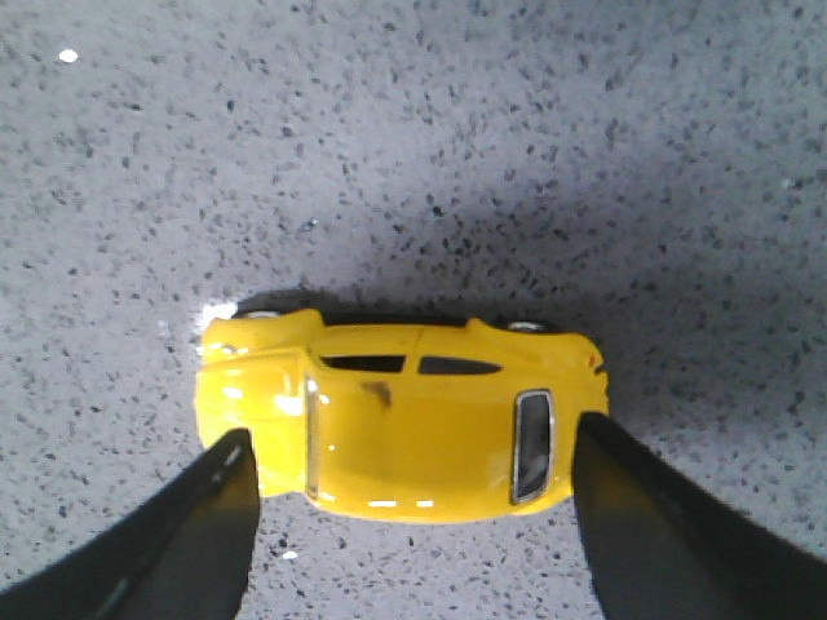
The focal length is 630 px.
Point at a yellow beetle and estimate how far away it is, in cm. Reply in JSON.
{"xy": [415, 423], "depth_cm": 13.7}
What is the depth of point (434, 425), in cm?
13.7
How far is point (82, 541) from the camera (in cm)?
19.5
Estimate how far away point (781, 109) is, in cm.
15.3
